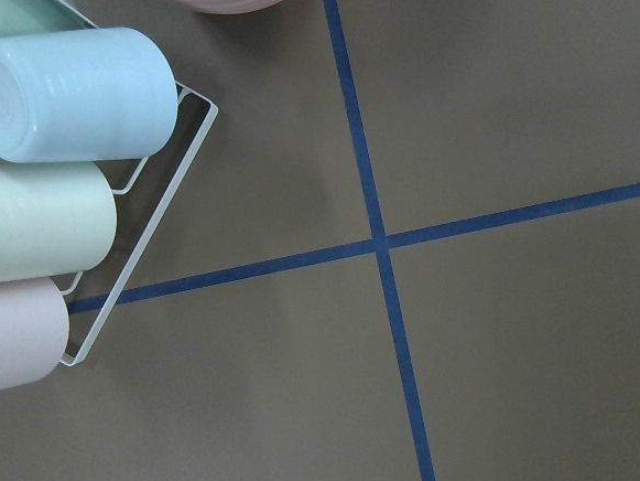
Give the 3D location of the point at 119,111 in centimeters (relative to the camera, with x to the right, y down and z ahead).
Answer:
(-10.6, -6.8, 27.2)

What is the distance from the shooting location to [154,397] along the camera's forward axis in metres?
0.395

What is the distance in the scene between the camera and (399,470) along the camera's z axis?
377mm

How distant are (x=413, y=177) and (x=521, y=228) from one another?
0.086 metres

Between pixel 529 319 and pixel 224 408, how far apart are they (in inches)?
9.29

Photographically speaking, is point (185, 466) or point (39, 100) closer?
point (39, 100)

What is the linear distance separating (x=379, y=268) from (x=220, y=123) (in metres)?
0.162

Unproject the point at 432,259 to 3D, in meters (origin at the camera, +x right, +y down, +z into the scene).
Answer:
(0.082, 0.014, 0.374)

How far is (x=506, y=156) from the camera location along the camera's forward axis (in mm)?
369

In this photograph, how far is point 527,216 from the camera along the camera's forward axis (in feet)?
1.205

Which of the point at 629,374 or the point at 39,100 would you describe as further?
the point at 629,374

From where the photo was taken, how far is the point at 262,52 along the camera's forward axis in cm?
38.5

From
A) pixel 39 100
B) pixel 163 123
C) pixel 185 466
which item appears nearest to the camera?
pixel 39 100

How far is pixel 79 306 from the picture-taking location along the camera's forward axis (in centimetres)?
39.9

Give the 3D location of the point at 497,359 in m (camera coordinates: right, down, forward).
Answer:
(0.129, 0.086, 0.370)

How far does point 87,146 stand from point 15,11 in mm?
73

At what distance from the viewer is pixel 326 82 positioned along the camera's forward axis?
1.250 feet

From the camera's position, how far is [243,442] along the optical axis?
388 millimetres

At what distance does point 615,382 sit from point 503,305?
0.095 metres

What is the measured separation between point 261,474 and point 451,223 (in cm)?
23.6

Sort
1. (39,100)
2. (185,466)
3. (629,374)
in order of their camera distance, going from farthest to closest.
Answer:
(185,466)
(629,374)
(39,100)

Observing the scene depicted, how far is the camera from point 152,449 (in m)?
0.395

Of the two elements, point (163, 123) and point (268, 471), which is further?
point (268, 471)
